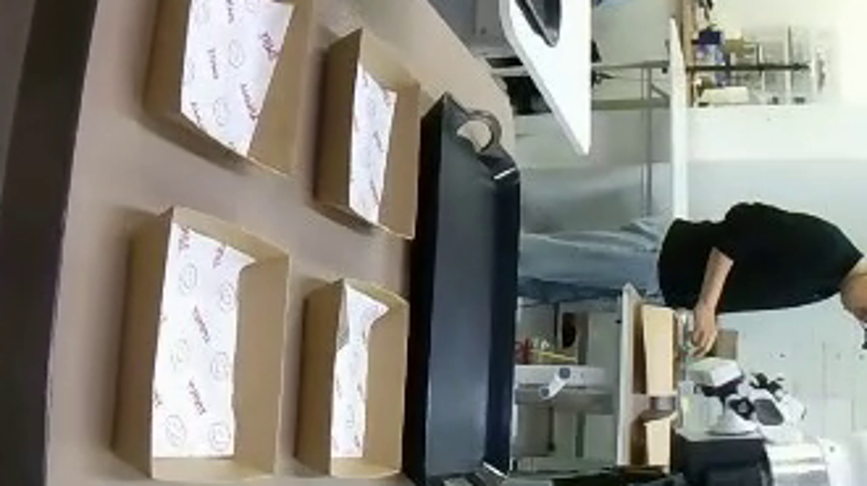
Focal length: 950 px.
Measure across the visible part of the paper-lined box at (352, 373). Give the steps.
Actual size ~ 15.2 cm
Opposite edges: (347, 477), (357, 283)
Size in pixels = sqrt((357 - 347)**2 + (477 - 283)**2) = 194 px
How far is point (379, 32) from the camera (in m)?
0.795
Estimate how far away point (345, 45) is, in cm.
69.0
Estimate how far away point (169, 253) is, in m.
0.487
